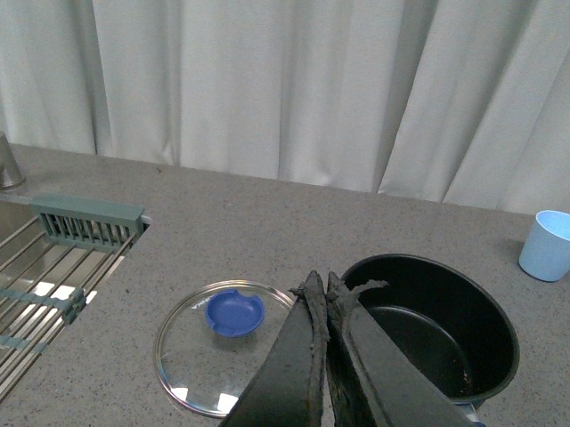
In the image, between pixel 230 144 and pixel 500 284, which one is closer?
pixel 500 284

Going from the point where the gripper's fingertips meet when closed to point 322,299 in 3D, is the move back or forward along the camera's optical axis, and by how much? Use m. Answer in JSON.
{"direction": "back", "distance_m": 0.017}

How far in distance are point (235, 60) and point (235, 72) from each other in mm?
18

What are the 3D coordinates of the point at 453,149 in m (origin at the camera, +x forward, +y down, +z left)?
(0.621, -0.123, -0.297)

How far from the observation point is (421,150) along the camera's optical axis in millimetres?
615

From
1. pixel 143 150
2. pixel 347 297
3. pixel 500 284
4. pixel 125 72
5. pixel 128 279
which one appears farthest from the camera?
pixel 143 150

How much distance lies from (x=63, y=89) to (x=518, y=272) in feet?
2.76

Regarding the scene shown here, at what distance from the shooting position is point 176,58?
604 millimetres

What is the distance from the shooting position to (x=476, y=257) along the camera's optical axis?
54.8 cm

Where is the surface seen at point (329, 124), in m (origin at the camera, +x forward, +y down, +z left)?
(0.625, -0.167, -0.080)

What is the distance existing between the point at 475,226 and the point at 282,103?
1.306ft

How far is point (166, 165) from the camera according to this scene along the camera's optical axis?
2.362ft

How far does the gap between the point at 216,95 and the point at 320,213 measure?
0.902ft

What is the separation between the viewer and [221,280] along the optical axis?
0.47 metres

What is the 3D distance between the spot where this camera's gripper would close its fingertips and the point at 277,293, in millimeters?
350

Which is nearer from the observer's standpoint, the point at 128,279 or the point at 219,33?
the point at 128,279

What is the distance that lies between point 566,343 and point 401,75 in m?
0.43

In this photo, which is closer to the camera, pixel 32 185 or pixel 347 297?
pixel 347 297

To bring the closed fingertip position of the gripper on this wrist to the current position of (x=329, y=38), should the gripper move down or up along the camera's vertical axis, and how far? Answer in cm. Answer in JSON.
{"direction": "up", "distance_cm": 29.9}

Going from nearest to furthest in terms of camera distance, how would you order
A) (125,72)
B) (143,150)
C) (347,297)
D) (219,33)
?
(347,297), (219,33), (125,72), (143,150)

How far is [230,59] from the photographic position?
58.2cm

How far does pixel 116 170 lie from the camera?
0.69 m

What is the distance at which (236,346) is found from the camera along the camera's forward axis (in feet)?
1.27

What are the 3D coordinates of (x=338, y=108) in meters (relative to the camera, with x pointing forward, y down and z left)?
(0.602, -0.188, -0.092)

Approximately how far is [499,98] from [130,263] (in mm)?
595

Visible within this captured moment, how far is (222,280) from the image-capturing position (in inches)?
18.54

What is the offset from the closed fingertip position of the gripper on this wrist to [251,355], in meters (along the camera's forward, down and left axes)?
(0.277, 0.127, 0.045)
